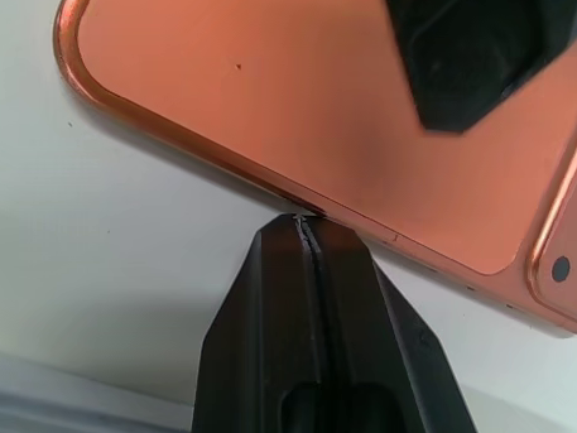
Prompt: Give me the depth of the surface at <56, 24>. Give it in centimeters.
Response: I'd say 7.7 cm.

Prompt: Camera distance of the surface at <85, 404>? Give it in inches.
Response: The surface at <85, 404> sits about 3.4 in away.

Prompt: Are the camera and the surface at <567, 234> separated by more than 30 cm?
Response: no

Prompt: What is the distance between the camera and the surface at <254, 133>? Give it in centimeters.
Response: The depth is 8.8 cm.

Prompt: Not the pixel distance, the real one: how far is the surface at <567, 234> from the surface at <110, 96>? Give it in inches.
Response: Just about 4.6 in.

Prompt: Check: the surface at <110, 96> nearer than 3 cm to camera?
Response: no

